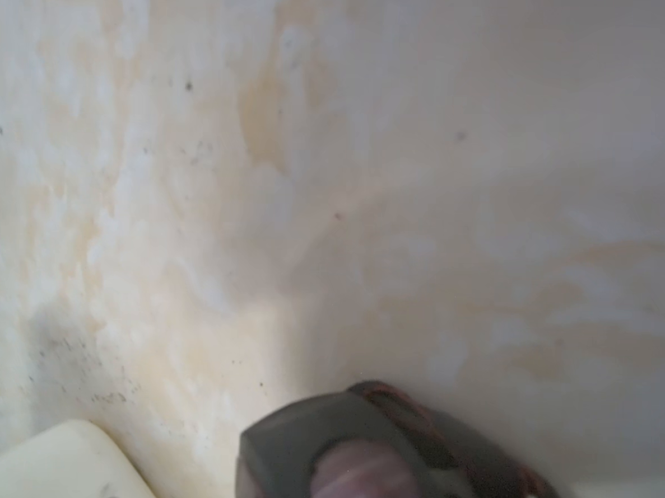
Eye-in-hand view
Q: Give the depth of the surface at (544, 250) relative to the camera.
A: 6.8 centimetres
Q: Let me know the depth of the surface at (424, 299).
A: 8.1 centimetres
Q: For the surface at (87, 231) and the surface at (376, 322), whose distance to the camera is larger?
A: The surface at (87, 231)
Q: closer one? the surface at (260, 360) / the surface at (469, 402)
A: The surface at (469, 402)
Q: What's the straight distance from the surface at (376, 322) over to the surface at (424, 299)?
A: 1.3 centimetres
Q: If I'm looking through this camera, how far away is the surface at (459, 379)?
A: 8.2 centimetres
